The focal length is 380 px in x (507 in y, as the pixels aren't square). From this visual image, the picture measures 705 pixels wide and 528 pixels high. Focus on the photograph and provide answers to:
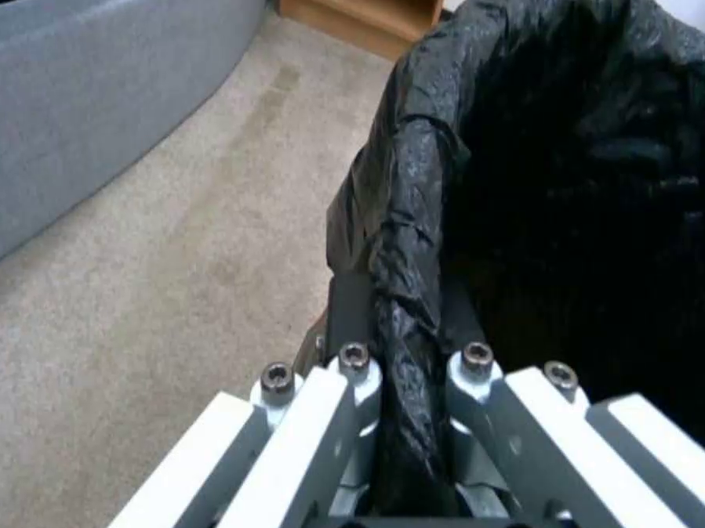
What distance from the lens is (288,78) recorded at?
2.732ft

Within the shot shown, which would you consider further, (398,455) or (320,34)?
(320,34)

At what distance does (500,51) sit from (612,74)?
61 millimetres

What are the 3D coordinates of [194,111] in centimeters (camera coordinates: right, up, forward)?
(-27.9, 20.2, 68.2)

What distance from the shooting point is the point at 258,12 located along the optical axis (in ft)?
2.916

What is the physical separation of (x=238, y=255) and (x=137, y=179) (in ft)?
0.596

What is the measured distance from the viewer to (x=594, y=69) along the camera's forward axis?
17.1 centimetres

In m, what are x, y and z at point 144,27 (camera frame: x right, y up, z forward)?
(-0.281, 0.240, 0.520)

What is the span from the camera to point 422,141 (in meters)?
0.125

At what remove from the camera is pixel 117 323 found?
1.429 feet

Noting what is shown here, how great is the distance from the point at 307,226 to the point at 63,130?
0.318 m

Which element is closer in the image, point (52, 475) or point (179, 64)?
point (52, 475)

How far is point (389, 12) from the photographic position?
1003 mm

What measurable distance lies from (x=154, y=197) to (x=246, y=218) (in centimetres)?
13.0

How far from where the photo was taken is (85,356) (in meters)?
0.406

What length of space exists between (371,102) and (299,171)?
0.920 feet

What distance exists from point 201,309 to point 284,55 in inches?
22.74

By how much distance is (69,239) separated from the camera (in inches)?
18.91

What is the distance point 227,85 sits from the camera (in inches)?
29.85

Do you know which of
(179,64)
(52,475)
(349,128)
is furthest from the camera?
(349,128)

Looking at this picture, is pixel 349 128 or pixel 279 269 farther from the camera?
pixel 349 128

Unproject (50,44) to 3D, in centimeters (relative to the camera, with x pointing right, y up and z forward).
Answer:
(-32.3, 17.7, 41.3)

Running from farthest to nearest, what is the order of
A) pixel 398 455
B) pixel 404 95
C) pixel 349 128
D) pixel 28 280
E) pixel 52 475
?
pixel 349 128 → pixel 28 280 → pixel 52 475 → pixel 404 95 → pixel 398 455
